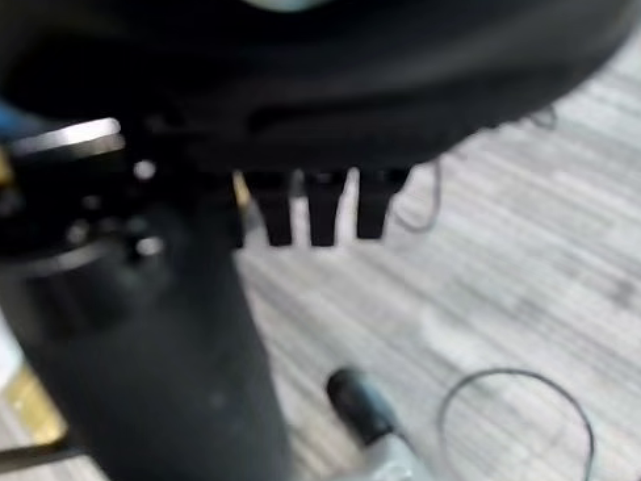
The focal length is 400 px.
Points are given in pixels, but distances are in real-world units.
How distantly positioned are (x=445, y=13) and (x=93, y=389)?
2.65 inches

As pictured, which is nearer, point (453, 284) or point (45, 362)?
point (45, 362)

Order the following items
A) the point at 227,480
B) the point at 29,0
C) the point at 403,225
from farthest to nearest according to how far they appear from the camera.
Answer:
the point at 403,225 → the point at 227,480 → the point at 29,0

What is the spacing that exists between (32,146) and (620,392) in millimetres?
613

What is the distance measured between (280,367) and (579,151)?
0.54 meters

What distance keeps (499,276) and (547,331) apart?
9.0 centimetres

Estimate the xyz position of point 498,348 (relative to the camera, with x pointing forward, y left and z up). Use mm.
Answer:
(525, -235, -144)

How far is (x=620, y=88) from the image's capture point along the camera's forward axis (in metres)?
0.57

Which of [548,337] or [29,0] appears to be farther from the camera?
[548,337]

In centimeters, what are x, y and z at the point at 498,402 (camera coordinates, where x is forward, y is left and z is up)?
(50.7, -22.8, -20.8)

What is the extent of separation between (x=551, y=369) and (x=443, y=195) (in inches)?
10.85

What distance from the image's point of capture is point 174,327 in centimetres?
5.7

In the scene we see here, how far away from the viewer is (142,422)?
61mm

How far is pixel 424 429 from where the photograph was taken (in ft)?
1.71

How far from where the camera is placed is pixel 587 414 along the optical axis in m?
0.48

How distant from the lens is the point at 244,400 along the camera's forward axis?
0.230ft

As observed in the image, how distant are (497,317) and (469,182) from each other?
7.96 inches

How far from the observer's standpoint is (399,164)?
6.6 cm

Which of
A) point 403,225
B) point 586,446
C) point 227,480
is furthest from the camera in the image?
point 403,225

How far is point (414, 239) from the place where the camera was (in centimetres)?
59.5

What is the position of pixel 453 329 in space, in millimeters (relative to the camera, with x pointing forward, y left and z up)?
(546, -183, -122)

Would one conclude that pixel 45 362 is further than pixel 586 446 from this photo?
No

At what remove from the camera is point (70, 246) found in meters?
0.05
